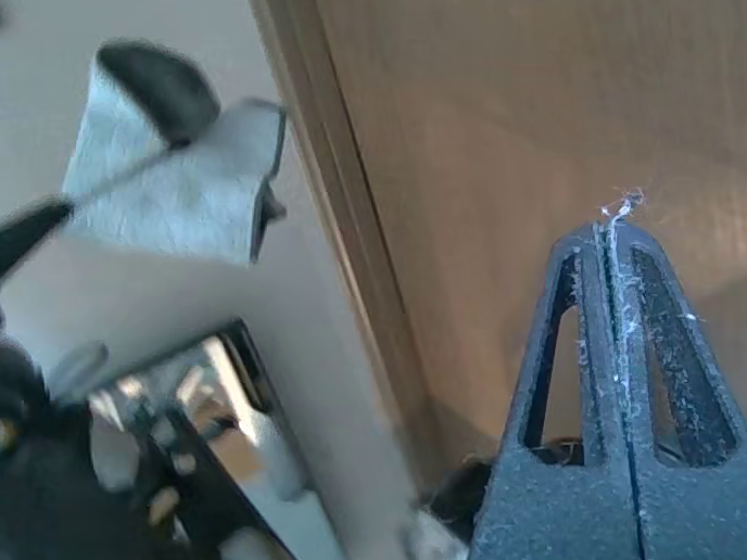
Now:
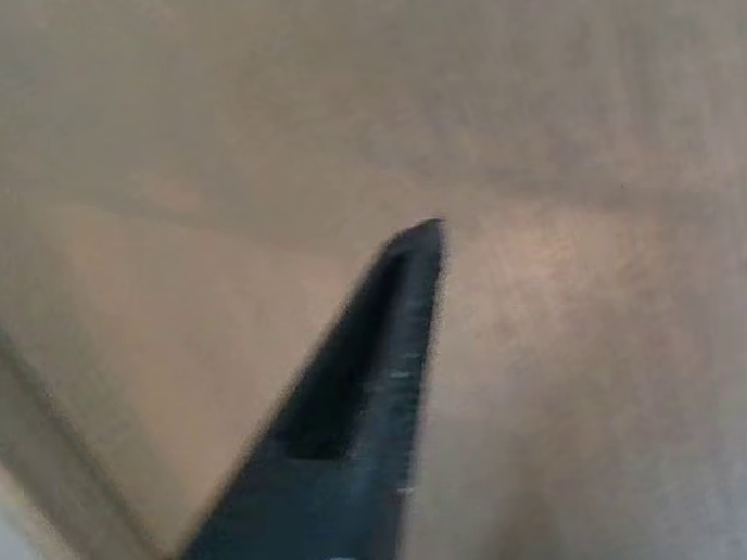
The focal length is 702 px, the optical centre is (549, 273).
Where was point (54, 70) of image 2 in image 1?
[457, 28]
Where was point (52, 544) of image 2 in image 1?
[359, 310]
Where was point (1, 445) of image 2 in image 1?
[349, 239]
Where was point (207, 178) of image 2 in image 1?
[520, 102]
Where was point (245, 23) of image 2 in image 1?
[563, 29]
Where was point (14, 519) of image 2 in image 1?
[344, 287]
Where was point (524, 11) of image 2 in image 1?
[693, 54]
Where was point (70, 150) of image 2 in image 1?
[449, 71]
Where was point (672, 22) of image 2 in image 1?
out of view
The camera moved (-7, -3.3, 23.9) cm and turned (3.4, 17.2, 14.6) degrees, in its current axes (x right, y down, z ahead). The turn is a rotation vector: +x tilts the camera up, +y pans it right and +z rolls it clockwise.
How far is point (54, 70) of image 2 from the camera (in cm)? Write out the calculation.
Match in image 1: (457, 28)
Lens distortion: too large to triangulate
Estimated depth: about 33.4 cm
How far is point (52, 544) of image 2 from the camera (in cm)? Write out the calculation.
Match in image 1: (359, 310)
Lens distortion: too large to triangulate
Estimated depth: about 61.6 cm
